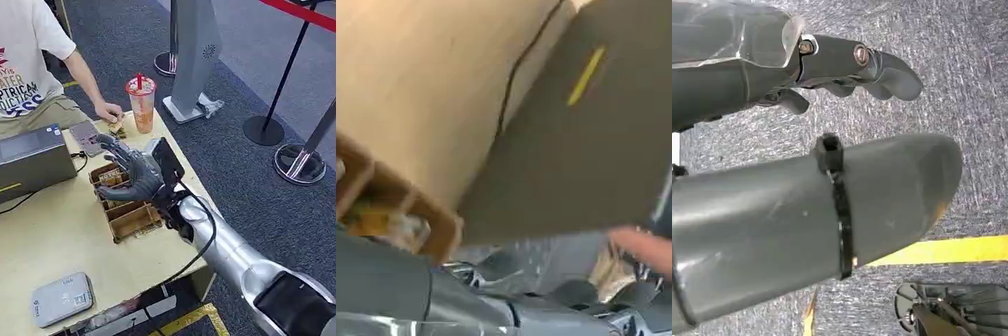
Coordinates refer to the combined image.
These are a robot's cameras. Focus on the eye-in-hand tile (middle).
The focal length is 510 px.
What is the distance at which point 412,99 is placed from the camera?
1.468 ft

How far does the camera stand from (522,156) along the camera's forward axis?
45.8 cm

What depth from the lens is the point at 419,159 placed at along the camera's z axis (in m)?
0.46

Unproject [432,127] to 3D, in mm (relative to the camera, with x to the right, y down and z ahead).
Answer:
(-62, -36, 469)

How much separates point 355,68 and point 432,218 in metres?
0.14

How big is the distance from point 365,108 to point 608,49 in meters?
0.23

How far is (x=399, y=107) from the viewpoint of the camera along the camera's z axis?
437 millimetres

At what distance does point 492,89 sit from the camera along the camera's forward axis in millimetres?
535

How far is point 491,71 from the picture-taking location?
531 millimetres

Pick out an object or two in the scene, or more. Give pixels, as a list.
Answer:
- box (344,187)

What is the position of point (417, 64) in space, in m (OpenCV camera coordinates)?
(-0.072, -0.089, 0.450)

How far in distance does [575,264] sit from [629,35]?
0.30 metres

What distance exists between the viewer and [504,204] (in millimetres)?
417

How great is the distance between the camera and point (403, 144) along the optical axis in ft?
1.45

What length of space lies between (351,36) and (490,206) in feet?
0.56
